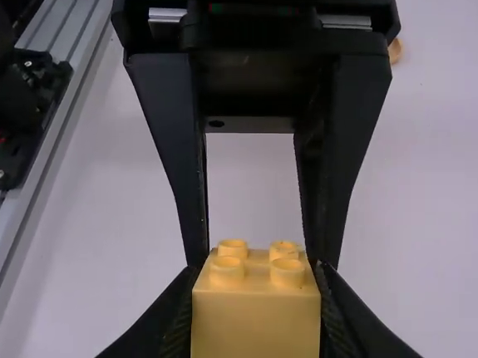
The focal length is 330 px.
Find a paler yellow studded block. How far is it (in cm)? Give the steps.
Pixel: (256, 297)
Opposite edges: (193, 298), (319, 298)
Size in the image = 319 - 193 = 126 px
True size: about 3.0 cm
Depth = focal length * true size / size in the image = 330 * 3.0 / 126 = 7.9 cm
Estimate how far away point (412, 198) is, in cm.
34.4
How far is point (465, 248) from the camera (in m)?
0.311
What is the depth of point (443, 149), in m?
0.376
